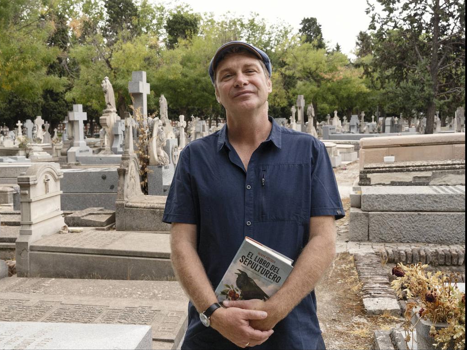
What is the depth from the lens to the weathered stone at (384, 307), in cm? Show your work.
Opposite edges: (363, 306), (400, 306)
Real size across the view ≈ 33.5 cm
Size in the image = 400 - 363 = 37 px
Focal length ≈ 520 px
Distance = focal length * real size / size in the image = 520 * 33.5 / 37 = 470.8 cm
